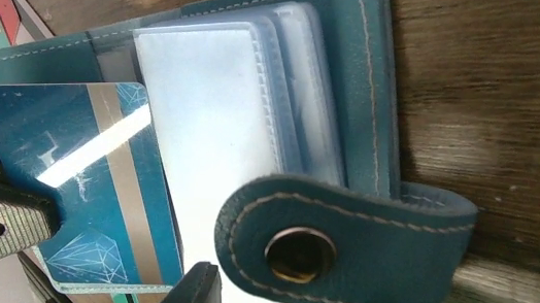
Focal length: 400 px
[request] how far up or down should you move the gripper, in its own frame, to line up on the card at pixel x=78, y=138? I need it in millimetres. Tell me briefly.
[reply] Roughly 19 millimetres up.
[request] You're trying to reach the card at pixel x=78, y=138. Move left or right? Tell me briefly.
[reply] Left, as far as I can tell.
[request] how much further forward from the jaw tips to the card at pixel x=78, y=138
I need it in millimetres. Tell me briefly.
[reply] Approx. 42 millimetres.
